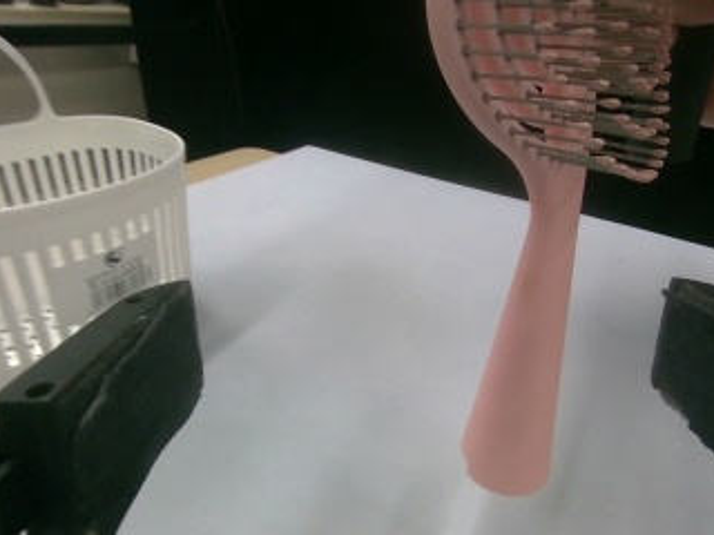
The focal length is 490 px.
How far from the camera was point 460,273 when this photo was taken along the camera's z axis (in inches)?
14.28

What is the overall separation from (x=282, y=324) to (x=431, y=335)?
0.091m

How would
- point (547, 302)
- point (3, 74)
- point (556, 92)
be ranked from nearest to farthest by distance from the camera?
point (556, 92), point (547, 302), point (3, 74)

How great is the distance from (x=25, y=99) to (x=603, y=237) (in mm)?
1460

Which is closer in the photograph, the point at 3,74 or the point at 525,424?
the point at 525,424

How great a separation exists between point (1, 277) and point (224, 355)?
111 mm

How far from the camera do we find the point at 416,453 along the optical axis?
218mm

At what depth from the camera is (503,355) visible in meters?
0.143

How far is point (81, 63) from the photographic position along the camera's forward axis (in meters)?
1.381

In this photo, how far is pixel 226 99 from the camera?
1.417 metres

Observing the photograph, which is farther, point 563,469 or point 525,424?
point 563,469

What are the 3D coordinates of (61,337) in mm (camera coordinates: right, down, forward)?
(-126, 30, 212)

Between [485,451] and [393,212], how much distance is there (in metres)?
0.320

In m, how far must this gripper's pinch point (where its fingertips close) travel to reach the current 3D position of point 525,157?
0.044

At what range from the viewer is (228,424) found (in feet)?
0.742

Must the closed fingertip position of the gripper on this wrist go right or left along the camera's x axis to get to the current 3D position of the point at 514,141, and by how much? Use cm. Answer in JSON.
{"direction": "right", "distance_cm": 2.3}

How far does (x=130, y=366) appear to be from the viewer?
0.070 m

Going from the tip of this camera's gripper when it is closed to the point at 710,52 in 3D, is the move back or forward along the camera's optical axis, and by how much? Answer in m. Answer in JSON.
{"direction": "forward", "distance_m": 0.042}

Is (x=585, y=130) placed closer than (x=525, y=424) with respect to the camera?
Yes

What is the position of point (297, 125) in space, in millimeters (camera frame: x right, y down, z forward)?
(-150, -364, 1250)

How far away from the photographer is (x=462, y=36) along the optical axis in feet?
0.331

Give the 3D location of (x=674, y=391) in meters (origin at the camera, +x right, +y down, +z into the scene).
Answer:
(0.057, 0.022, 0.084)

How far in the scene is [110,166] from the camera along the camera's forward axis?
0.998ft

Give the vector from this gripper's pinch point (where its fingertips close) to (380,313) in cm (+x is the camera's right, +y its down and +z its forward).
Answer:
(0.1, 2.2, 19.9)

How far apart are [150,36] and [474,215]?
1130mm

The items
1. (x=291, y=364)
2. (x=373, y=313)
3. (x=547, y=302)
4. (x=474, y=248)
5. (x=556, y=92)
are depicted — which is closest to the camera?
(x=556, y=92)

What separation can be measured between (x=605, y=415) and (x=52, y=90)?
61.71 inches
